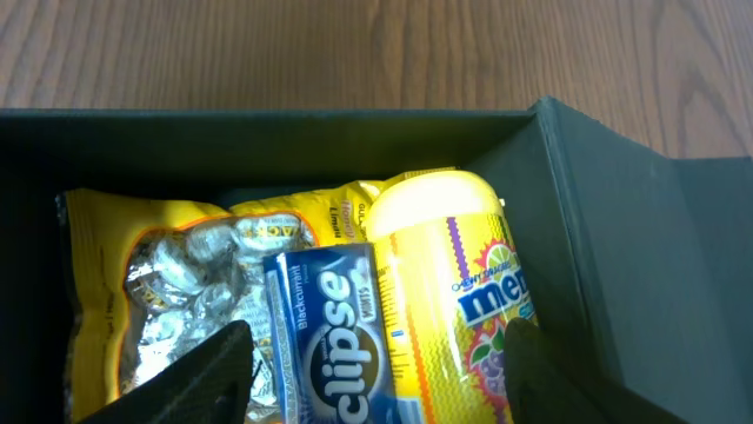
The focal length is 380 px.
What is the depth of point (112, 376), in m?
0.127
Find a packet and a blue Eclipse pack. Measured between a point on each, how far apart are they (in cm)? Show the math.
Packet: at (166, 272), depth ≈ 14.1 cm
Blue Eclipse pack: at (335, 388), depth ≈ 12.7 cm
Difference in the image plane ≈ 7.4 cm
Depth difference = 14.1 - 12.7 = 1.4 cm
Total distance = sqrt(difference in the image plane^2 + depth difference^2) = sqrt(7.4^2 + 1.4^2) = 7.5 cm
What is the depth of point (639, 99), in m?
0.267
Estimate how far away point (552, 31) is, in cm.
26.3
